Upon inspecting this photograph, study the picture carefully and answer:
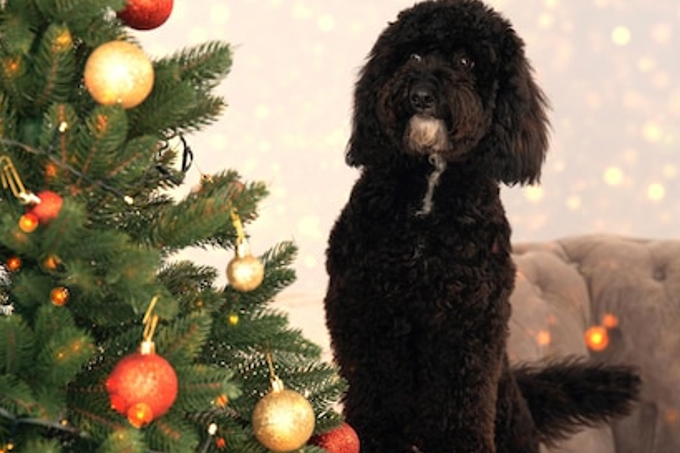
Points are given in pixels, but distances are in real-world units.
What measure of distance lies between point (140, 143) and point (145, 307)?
0.57 ft

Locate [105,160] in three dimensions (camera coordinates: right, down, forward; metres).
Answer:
(-0.24, -0.07, 1.17)

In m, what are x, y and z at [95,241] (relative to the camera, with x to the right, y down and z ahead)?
(-0.25, 0.02, 1.16)

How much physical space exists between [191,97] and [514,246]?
6.09 ft

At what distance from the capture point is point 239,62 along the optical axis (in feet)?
10.3

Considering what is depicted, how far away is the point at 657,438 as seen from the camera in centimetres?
277

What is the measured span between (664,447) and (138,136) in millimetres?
1942

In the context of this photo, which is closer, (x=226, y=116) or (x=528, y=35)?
(x=226, y=116)

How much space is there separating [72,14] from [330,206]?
2.21 metres

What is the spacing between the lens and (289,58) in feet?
10.7

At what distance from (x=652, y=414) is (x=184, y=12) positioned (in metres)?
1.57

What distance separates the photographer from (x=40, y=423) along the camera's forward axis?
113 centimetres

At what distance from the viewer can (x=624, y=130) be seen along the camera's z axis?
13.4ft

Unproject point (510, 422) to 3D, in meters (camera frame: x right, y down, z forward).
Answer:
(0.31, 0.36, 2.04)

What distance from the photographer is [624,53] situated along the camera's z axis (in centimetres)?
408

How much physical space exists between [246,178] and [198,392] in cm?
205

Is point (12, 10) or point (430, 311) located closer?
point (12, 10)

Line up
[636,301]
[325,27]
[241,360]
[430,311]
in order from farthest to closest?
[325,27], [636,301], [430,311], [241,360]

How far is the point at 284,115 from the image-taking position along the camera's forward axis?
3249 mm

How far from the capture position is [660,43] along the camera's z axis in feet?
13.1

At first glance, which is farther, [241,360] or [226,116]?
[226,116]

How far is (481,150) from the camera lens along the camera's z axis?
187cm

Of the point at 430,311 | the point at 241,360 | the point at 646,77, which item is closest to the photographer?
the point at 241,360
